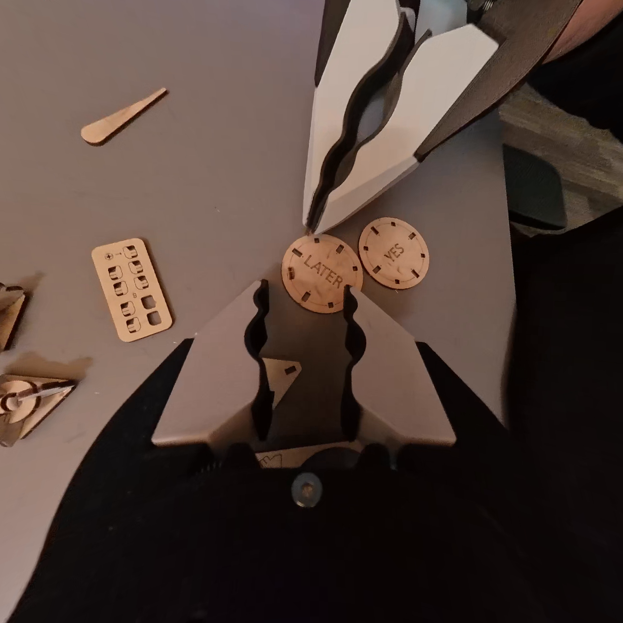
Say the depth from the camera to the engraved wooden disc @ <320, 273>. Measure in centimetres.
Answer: Roughly 16.4 cm.
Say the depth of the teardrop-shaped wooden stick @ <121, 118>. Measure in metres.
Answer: Close to 0.156 m.
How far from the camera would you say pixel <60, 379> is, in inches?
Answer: It's about 4.8 in away.
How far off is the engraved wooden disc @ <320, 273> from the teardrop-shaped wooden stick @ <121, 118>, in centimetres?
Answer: Around 15.0 cm.
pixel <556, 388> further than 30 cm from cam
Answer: no
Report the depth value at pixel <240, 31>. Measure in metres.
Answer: Pixel <240, 31> sits about 0.194 m away.
